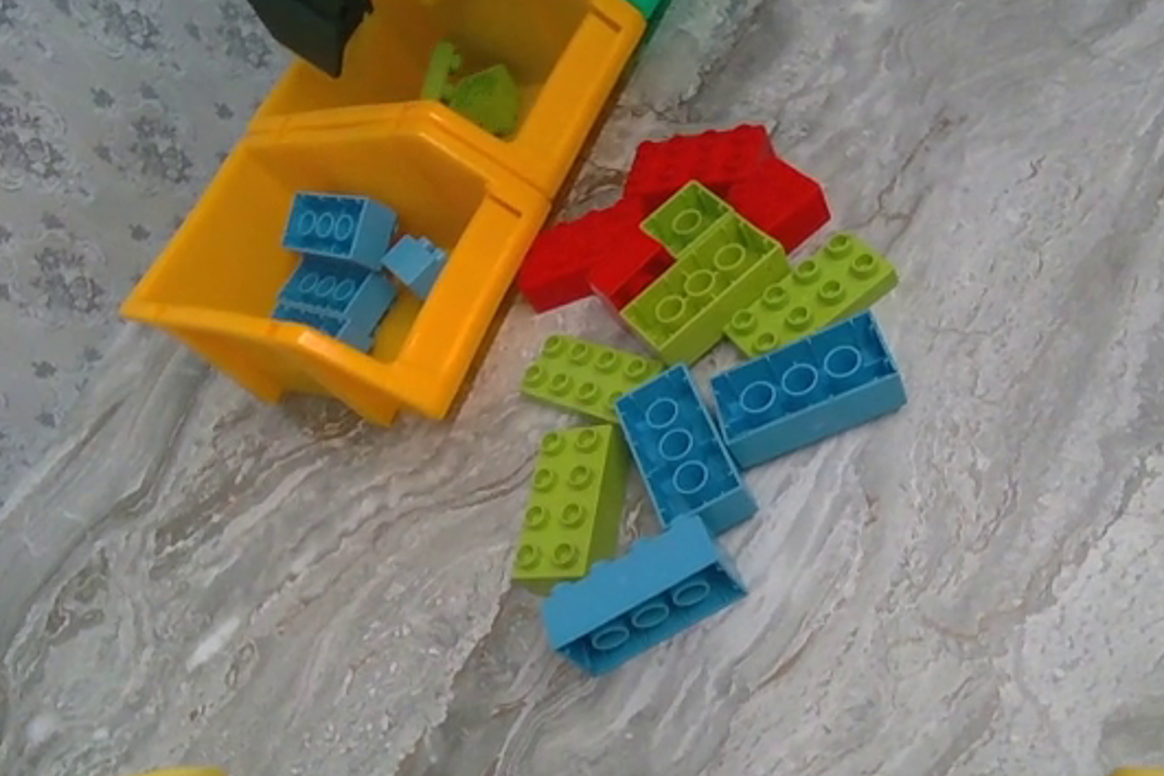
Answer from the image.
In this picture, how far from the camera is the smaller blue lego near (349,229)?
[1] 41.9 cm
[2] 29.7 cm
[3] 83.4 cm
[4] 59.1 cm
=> 1
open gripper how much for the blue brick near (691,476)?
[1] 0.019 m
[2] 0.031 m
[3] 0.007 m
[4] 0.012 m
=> 2
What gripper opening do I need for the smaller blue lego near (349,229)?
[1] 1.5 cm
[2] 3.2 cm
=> 2
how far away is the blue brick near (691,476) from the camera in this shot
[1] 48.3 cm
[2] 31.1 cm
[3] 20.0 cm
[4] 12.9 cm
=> 2
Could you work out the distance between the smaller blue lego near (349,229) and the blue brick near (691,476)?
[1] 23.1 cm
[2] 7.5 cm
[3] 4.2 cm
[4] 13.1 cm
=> 1
